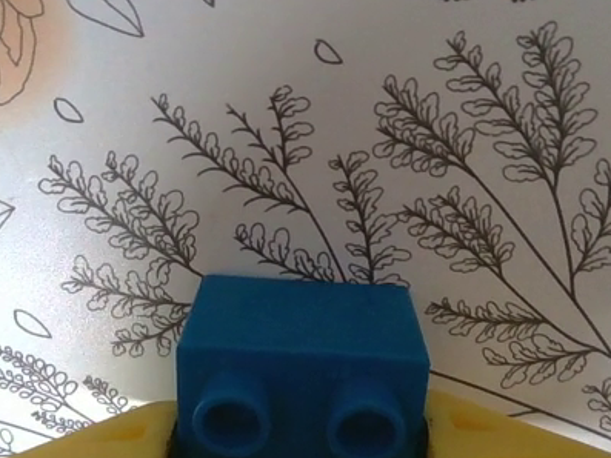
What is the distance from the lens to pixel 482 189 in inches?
3.37

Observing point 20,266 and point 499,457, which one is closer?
point 499,457

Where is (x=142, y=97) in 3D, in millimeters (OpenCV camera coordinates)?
(-23, -18, 83)

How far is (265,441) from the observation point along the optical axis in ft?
0.240

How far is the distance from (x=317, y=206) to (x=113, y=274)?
3.4 centimetres

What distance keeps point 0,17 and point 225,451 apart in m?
0.065

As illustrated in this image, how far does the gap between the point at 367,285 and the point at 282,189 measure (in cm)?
1.9

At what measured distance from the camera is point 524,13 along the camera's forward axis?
0.251 ft

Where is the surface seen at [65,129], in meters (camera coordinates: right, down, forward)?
(-0.035, -0.014, 0.085)

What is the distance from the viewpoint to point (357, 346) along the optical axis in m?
0.076

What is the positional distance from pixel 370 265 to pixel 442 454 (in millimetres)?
28

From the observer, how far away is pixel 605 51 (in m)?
0.078

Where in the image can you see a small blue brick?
[302, 391]

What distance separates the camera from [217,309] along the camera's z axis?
0.083 meters

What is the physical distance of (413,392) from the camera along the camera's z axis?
3.00 inches

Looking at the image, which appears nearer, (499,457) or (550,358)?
(499,457)

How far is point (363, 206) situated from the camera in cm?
8.7
